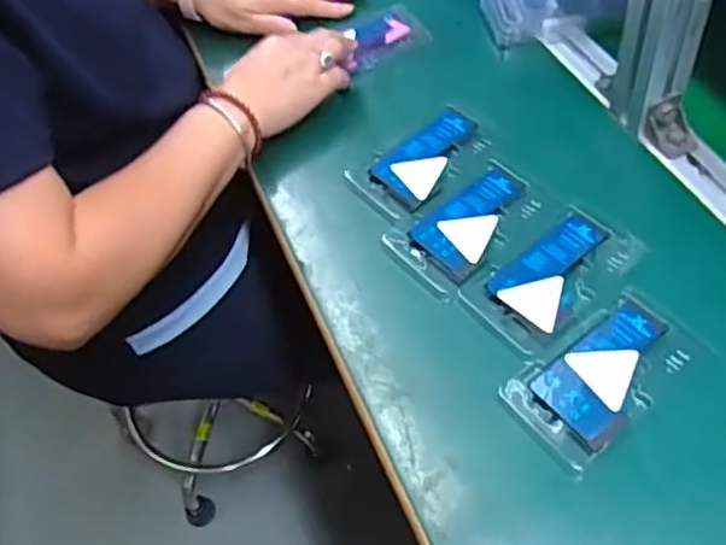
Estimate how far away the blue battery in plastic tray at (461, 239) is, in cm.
55.2
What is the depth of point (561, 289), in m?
0.510
